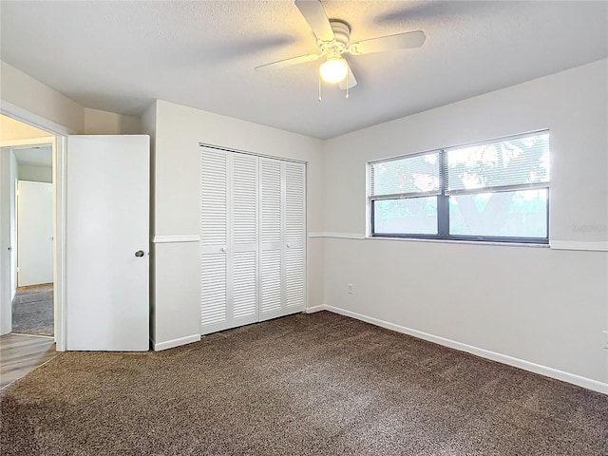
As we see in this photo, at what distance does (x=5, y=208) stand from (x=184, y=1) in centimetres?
352

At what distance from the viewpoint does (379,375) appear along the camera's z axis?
101 inches

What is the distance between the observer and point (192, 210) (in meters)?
3.30

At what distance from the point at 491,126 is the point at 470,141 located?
0.20 meters

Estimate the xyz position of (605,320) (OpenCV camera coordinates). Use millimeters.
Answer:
(2170, 666, 2293)

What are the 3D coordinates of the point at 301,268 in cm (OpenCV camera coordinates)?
(-3, 55, 434)

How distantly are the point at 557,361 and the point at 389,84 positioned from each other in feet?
8.48

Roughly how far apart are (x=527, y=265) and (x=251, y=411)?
244 centimetres

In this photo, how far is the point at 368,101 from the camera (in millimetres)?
3039

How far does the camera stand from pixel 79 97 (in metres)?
2.99

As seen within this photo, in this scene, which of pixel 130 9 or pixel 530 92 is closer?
pixel 130 9

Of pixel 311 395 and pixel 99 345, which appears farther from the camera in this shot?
pixel 99 345

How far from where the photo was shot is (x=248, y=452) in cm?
169

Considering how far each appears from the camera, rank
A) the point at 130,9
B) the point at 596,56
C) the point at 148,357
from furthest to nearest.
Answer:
the point at 148,357
the point at 596,56
the point at 130,9

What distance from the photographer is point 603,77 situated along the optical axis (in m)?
2.27

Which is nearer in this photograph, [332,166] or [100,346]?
[100,346]

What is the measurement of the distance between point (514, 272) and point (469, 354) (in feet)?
2.85

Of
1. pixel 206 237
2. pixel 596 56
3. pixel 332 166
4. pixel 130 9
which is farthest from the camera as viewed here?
pixel 332 166

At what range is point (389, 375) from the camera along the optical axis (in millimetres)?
2559

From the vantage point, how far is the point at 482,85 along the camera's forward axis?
2.69 m

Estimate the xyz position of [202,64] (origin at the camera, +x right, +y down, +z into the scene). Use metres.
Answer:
(-0.75, -1.21, 2.35)

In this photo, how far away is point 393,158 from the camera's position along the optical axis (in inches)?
144

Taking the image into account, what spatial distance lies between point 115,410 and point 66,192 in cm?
203
